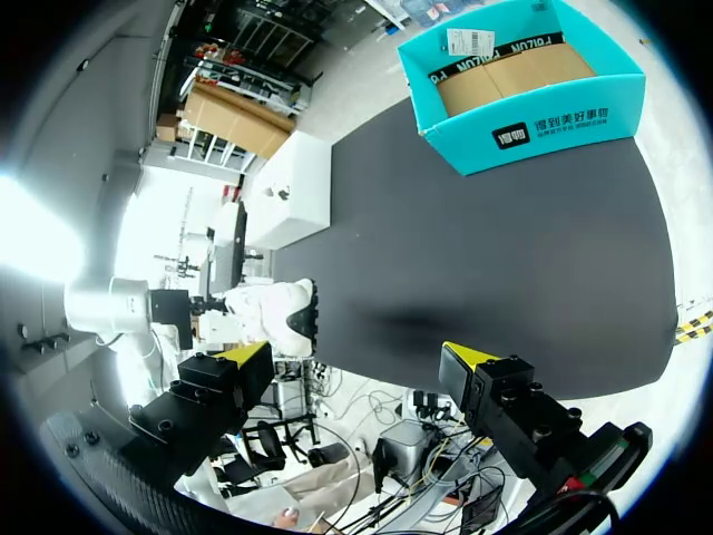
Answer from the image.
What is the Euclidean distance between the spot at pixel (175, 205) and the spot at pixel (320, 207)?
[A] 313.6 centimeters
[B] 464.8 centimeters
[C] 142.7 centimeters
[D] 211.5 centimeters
B

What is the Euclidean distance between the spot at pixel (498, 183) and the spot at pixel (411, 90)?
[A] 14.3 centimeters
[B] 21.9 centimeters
B

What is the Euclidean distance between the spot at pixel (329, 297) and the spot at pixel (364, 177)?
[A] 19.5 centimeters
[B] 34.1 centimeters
B

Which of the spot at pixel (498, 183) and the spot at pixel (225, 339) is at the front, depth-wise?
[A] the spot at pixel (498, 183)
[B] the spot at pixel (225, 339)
A

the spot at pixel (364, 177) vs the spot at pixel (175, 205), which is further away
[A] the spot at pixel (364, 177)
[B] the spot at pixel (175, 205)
B

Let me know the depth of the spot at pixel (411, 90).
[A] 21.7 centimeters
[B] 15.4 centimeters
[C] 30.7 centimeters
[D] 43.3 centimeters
C

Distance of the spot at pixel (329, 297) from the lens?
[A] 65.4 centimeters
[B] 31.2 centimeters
A

